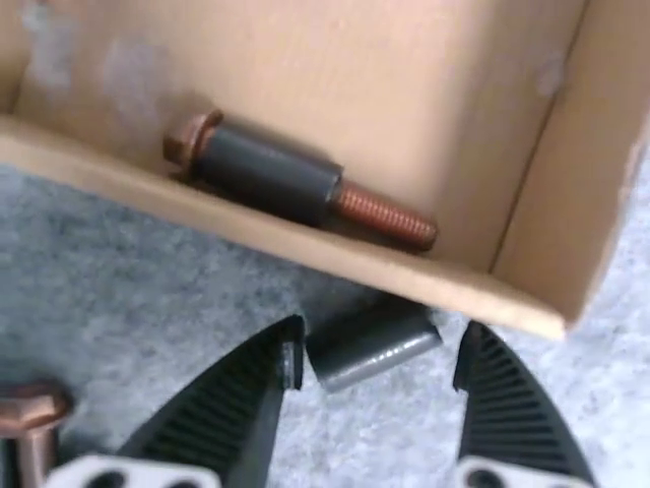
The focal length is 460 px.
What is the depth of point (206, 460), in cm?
7.9
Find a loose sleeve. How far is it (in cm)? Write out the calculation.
Position in the image: (355, 358)
Endpoints: (312, 365), (428, 312)
Span in pixels = √((428 - 312)² + (365 - 312)²) = 128 px
Actual span ≈ 3.6 cm
Depth = focal length × actual span / span in pixels = 460 × 3.6 / 128 = 12.9 cm
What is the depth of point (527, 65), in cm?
13.0
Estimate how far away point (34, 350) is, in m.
0.142
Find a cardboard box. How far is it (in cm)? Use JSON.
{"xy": [355, 82], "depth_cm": 13.2}
